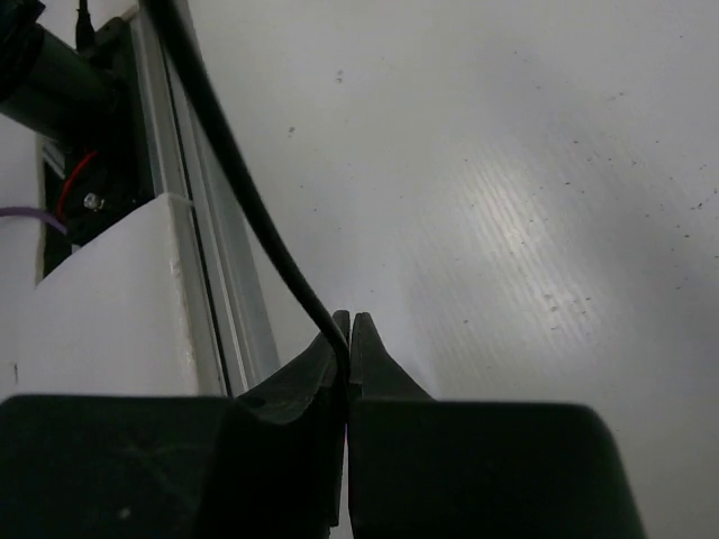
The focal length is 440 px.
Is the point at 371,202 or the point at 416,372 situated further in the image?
the point at 371,202

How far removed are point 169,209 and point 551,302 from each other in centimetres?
21.9

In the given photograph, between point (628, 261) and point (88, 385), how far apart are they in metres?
0.278

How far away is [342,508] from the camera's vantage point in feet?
0.218

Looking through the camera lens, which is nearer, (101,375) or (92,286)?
(101,375)

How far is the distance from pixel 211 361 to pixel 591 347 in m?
0.175

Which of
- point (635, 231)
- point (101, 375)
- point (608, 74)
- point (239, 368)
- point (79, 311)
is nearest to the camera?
point (635, 231)

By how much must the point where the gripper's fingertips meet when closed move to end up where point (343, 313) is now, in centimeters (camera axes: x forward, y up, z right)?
(0.4, 0.3, -0.3)

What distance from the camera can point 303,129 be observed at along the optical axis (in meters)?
0.249

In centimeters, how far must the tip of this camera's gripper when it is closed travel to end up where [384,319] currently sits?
4.6

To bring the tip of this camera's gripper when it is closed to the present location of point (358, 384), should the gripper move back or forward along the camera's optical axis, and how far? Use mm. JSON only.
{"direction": "back", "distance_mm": 64}

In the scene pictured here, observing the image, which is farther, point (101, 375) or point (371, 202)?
point (101, 375)

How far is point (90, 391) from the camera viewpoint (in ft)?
0.804

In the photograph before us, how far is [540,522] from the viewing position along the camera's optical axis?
28mm

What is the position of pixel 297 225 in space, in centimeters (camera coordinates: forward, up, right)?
(22.9, 2.1, -3.7)

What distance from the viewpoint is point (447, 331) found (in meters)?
0.180

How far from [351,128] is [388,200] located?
5.2 cm

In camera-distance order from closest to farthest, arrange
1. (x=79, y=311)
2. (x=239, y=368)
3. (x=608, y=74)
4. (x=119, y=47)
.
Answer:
1. (x=608, y=74)
2. (x=239, y=368)
3. (x=79, y=311)
4. (x=119, y=47)

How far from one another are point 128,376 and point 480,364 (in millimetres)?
186

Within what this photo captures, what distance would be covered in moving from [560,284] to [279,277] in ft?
0.429

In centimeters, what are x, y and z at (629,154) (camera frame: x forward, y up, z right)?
(17.2, 4.4, 10.3)

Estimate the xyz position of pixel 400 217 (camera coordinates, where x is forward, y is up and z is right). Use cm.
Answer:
(20.6, 2.3, 1.4)

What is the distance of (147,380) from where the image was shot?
0.230 m

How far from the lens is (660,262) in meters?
0.157

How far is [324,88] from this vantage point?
0.253 meters

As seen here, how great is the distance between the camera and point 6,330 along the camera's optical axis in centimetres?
30.0

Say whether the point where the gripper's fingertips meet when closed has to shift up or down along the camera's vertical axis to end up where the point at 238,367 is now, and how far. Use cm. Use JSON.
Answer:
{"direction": "down", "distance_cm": 3.1}
